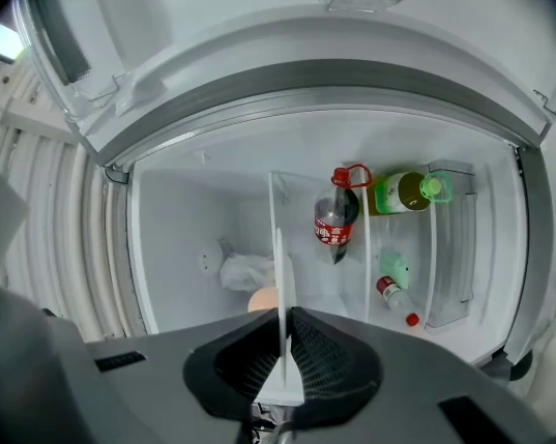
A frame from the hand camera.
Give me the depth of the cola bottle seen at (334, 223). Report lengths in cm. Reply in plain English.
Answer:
The cola bottle seen at (334, 223) sits 33.3 cm from the camera.
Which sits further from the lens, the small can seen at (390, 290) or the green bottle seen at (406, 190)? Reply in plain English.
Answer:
Between the green bottle seen at (406, 190) and the small can seen at (390, 290), the greater distance from the camera belongs to the small can.
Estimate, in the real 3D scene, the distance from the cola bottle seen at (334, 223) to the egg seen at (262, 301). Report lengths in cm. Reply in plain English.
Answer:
A string stretched from the cola bottle seen at (334, 223) to the egg seen at (262, 301) would measure 25.4 cm.
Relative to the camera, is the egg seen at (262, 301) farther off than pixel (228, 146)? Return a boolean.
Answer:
false
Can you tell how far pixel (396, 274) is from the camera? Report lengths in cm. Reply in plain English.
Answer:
The distance between the lens and pixel (396, 274) is 39.2 cm.
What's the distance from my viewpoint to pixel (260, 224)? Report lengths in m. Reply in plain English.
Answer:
From the lens, pixel (260, 224) is about 0.630 m away.
